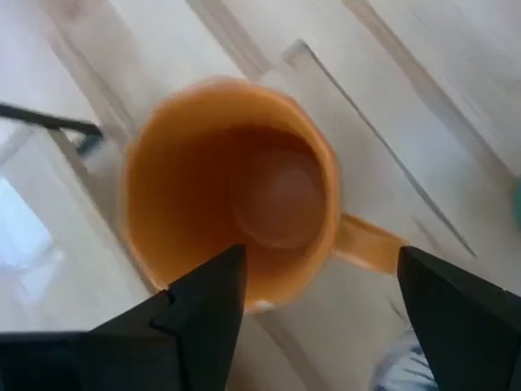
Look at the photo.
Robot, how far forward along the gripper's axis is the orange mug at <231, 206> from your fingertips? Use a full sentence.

Only counting the approach direction, the orange mug at <231, 206> is forward of the fingertip plane by 109 millimeters.

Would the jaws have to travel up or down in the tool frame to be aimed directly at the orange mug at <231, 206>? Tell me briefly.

Move down.

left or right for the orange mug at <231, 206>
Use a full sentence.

In the photo, the orange mug at <231, 206> is found to the left of the gripper.

